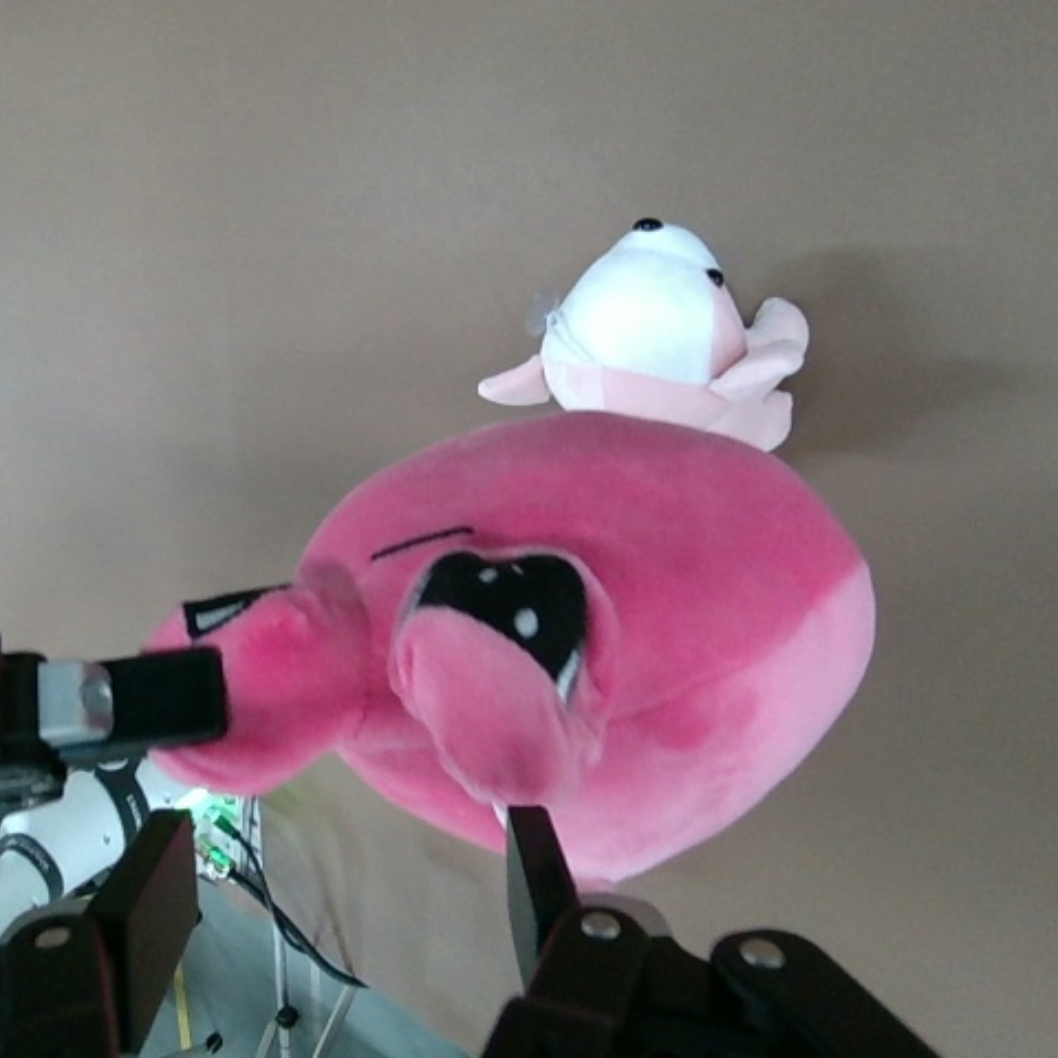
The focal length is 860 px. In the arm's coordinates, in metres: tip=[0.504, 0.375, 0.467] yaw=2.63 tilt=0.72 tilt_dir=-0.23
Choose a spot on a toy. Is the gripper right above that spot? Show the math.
Toy: at (664, 640)
Where the gripper would land: (459, 761)
Offset right in the picture ≈ 0.023 m
Offset up in the picture ≈ 0.016 m
Picture right, in the arm's axes = (cos(yaw), sin(yaw)) = (cos(2.63), sin(2.63)) = (-0.872, 0.490)
Picture up, in the arm's axes = (-sin(yaw), cos(yaw)) = (-0.490, -0.872)
Move = offset right × picture right + offset up × picture up = 0.023 × (-0.872, 0.490) + 0.016 × (-0.490, -0.872) = (-0.028, -0.003) m
Goal = tip + move = (0.504, 0.375) + (-0.028, -0.003) = (0.476, 0.372) m
Length of the move = √((-0.028)² + (-0.003)²) = 0.028 m
Lined up (within 0.02 m)? 0.028 ≥ 0.02, so no
